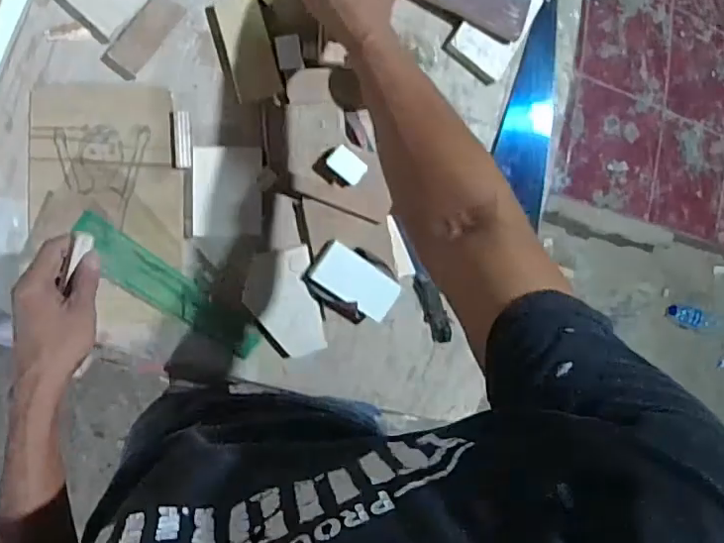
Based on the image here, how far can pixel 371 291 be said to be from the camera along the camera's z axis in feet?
2.351

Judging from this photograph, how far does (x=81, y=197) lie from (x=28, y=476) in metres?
0.353

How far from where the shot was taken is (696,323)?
1.780m

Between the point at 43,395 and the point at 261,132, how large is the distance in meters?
0.386

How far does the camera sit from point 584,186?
4.876 feet

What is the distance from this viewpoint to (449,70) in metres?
0.731

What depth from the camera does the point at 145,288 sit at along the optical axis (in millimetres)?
667

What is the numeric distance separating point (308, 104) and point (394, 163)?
25.2 centimetres

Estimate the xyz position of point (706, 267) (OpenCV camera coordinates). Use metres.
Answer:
(1.128, 0.039, 1.748)

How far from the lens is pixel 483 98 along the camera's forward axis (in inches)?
29.32

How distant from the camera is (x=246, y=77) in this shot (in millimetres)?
655

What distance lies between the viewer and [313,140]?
0.675m

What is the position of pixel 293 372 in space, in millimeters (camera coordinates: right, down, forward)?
(-80, 124, 739)

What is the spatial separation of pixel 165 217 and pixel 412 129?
1.137ft

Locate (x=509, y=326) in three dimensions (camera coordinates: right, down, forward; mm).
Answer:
(85, 33, 342)

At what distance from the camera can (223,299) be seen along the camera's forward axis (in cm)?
70.7
